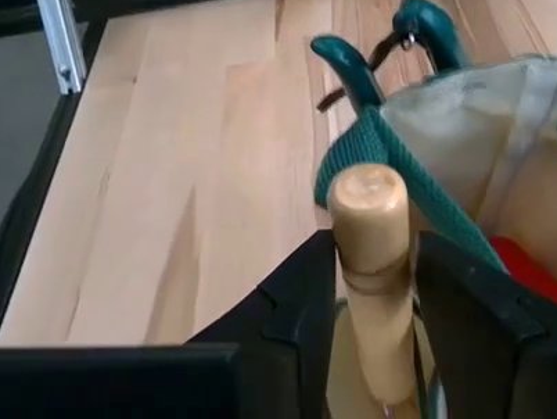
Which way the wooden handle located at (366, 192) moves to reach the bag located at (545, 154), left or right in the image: right.
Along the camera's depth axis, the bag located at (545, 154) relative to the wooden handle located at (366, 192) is farther.
